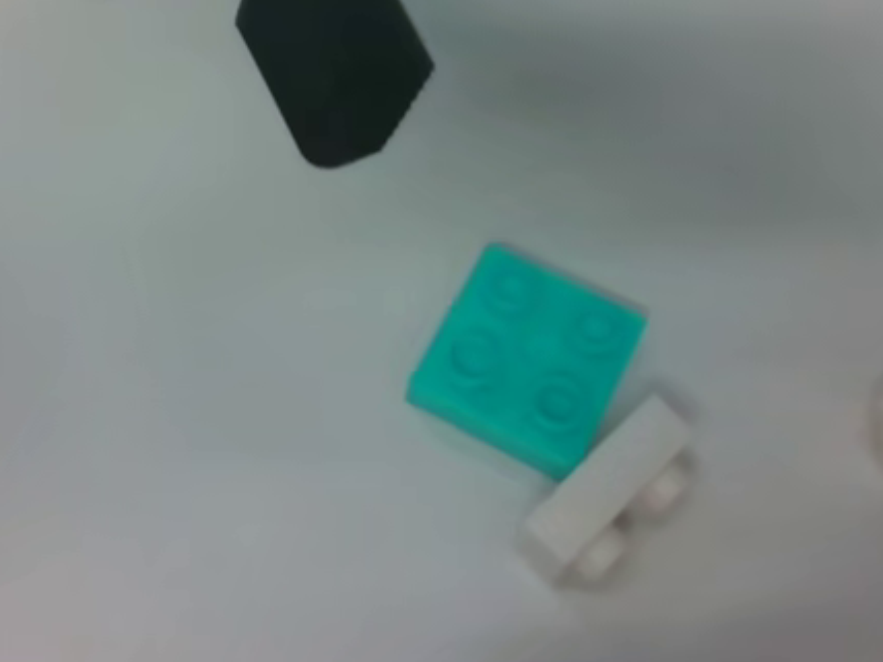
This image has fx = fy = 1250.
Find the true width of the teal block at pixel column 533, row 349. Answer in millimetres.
About 31 mm, judging by the image.
